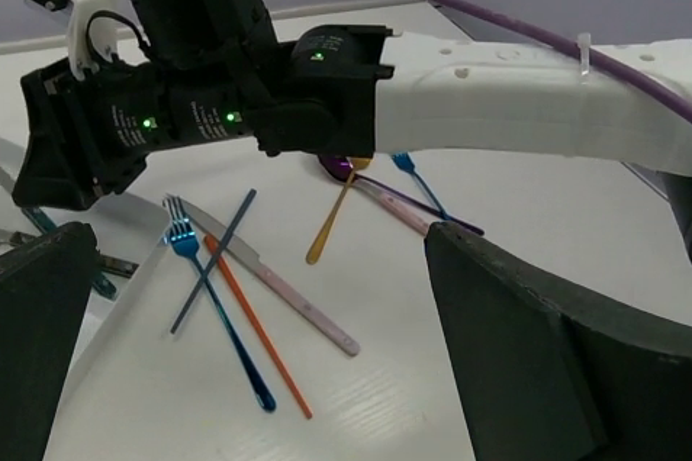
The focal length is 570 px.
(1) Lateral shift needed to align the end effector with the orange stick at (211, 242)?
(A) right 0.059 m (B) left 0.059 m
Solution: (B)
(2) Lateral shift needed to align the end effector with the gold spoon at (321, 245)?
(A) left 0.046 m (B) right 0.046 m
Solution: (B)
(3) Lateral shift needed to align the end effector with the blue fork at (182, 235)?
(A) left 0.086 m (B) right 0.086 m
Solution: (A)
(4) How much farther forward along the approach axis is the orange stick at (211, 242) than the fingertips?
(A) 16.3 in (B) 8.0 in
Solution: (B)
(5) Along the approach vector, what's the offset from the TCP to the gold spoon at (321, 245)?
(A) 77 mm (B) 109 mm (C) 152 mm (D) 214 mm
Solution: (D)
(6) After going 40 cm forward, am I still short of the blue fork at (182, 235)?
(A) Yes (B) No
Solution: (B)
